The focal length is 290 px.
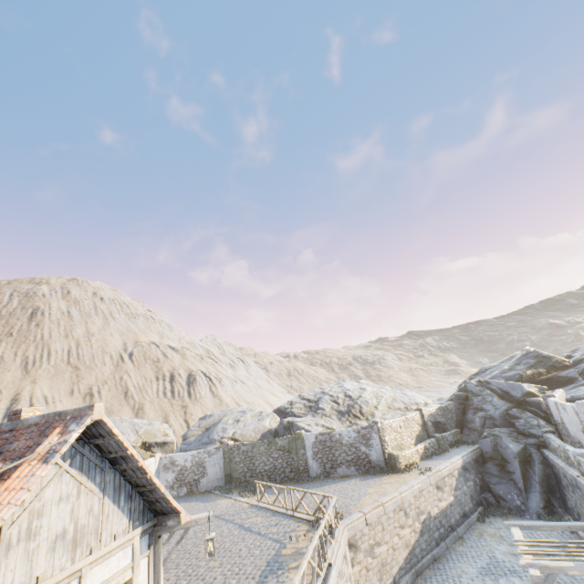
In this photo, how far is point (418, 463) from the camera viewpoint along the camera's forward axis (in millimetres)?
20750

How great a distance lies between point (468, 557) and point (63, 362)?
200 ft

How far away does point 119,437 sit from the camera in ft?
21.5

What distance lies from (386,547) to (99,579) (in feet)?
41.7

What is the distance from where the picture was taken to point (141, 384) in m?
51.5

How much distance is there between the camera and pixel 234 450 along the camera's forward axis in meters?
23.6

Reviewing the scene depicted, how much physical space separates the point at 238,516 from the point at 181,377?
1682 inches

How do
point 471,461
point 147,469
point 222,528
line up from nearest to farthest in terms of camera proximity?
point 147,469
point 222,528
point 471,461

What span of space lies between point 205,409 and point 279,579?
139ft

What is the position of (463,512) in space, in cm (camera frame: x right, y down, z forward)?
(1057, 1362, 1805)

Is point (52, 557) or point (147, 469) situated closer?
point (52, 557)

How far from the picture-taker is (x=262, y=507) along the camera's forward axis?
671 inches

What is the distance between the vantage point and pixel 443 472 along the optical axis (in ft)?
59.9

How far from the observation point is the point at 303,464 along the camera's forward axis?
21.7m

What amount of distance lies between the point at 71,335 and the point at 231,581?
6428 cm

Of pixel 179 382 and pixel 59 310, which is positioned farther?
pixel 59 310

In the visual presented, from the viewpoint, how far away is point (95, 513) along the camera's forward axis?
6.45m

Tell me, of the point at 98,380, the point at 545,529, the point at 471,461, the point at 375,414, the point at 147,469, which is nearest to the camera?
the point at 147,469

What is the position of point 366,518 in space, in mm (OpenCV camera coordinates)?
(3450, 10520, 13547)

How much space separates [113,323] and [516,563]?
78.7 metres

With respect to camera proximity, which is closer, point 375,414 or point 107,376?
point 375,414

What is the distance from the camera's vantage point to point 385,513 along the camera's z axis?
1433 cm

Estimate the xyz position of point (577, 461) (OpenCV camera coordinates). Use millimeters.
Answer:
(13397, 7953, 13719)
